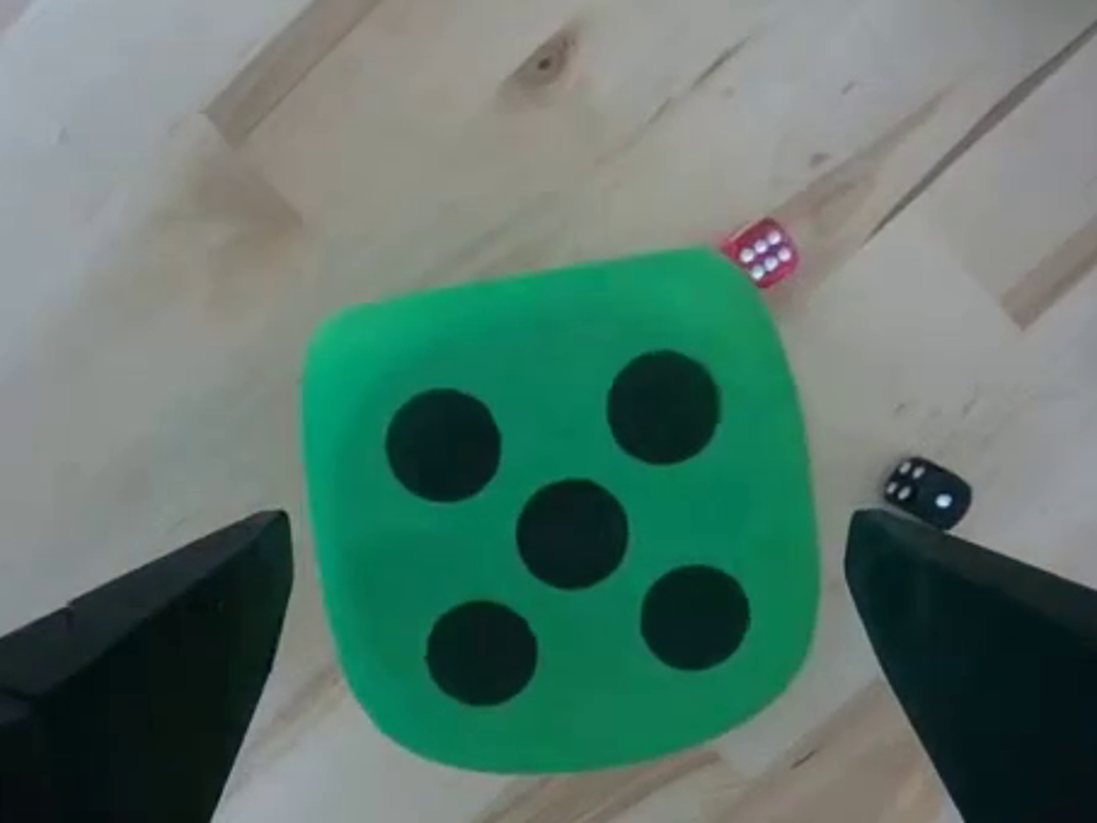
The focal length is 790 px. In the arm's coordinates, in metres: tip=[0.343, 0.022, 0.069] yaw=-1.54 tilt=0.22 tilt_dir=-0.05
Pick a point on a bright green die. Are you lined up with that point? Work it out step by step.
Bright green die: at (558, 516)
Going straight down, the gripper lands at: (571, 524)
Offset right in the picture ≈ -0.002 m
Offset up in the picture ≈ 0.001 m
Picture right, in the arm's axes = (cos(yaw), sin(yaw)) = (cos(-1.54), sin(-1.54)) = (0.031, -1.000)
Picture up, in the arm's axes = (-sin(yaw), cos(yaw)) = (1.000, 0.031)
Move = offset right * picture right + offset up * picture up = -0.002 * (0.031, -1.000) + 0.001 * (1.000, 0.031) = (0.001, 0.002) m
Goal = tip + move = (0.343, 0.022) + (0.001, 0.002) = (0.344, 0.024) m
Distance to move = sqrt(0.001^2 + 0.002^2) = 0.002 m
Lined up (within 0.02 m)? 0.002 < 0.02, so yes
